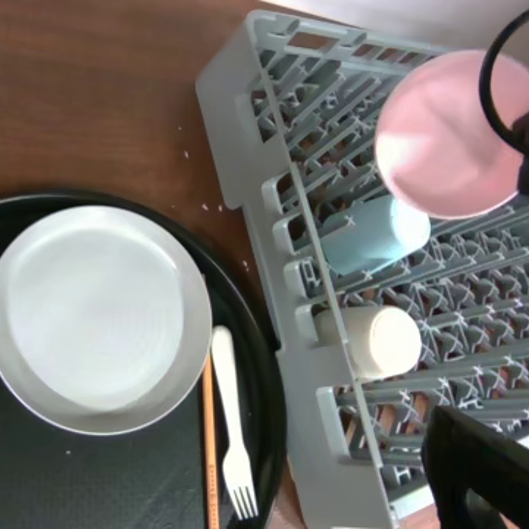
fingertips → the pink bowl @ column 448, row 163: 15 inches.
